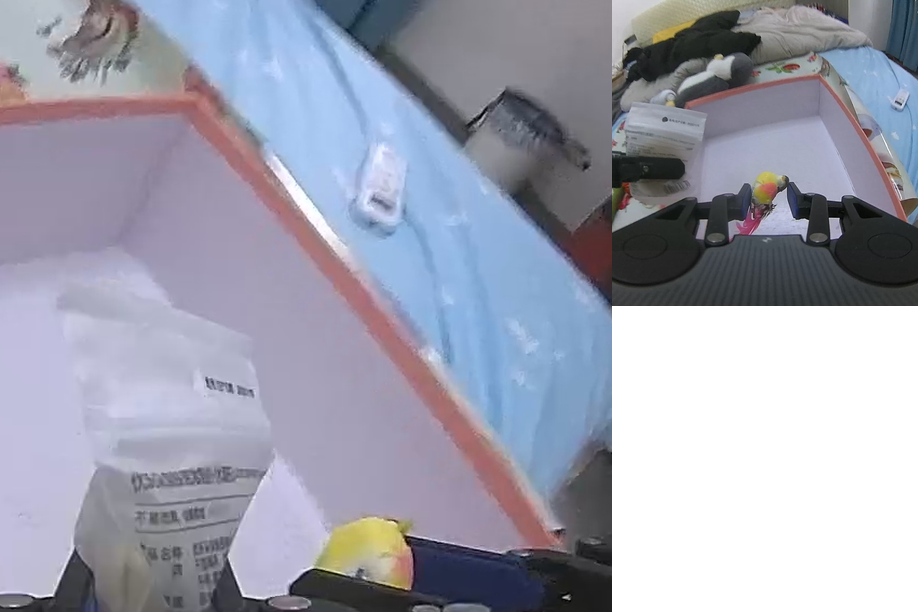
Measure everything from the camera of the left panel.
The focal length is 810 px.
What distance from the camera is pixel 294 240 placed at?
1.378 feet

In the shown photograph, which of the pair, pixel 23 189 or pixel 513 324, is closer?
pixel 23 189

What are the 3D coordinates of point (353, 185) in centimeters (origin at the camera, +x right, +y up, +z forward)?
(4.4, 10.9, 72.5)

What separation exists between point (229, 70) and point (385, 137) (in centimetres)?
17.8

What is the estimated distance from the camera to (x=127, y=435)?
110 millimetres

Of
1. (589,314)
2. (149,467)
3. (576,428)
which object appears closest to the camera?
(149,467)

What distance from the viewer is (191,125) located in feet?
1.46

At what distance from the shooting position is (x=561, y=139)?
2.20 metres

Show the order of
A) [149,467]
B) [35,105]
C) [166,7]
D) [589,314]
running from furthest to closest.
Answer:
1. [589,314]
2. [166,7]
3. [35,105]
4. [149,467]

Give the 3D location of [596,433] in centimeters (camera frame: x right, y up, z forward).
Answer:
(32.1, -13.0, 83.7)

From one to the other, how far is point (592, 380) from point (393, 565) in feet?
2.00

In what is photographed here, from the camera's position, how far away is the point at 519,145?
216.6 cm

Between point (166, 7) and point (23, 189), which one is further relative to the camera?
point (166, 7)

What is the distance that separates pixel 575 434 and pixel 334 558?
0.52 m

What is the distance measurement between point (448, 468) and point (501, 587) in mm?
160

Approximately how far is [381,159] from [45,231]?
40.4 centimetres

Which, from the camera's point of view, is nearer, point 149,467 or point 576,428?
point 149,467

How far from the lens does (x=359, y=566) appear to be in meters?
0.23

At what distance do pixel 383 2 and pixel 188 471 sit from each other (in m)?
2.47

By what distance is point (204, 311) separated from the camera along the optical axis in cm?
47.4

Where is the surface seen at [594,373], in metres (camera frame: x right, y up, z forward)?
(0.295, -0.062, 0.784)

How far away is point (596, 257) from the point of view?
1758 mm

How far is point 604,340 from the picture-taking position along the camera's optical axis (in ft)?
2.75
